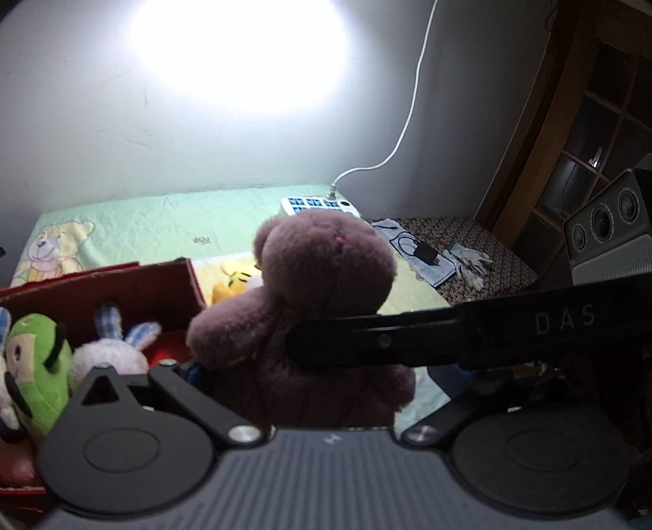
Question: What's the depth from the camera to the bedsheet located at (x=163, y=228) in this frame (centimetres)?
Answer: It's roughly 49.2 cm from the lens.

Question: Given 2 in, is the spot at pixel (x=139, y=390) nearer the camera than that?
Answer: No

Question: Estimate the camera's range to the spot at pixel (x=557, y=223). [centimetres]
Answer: Around 115.9 cm.

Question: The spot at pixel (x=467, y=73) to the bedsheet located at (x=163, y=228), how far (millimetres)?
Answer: Just about 1003 mm.

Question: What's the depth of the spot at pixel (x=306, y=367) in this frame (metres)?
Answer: The camera is 0.105 m from the spot at pixel (x=306, y=367).

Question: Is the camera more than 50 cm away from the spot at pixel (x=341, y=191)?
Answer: Yes

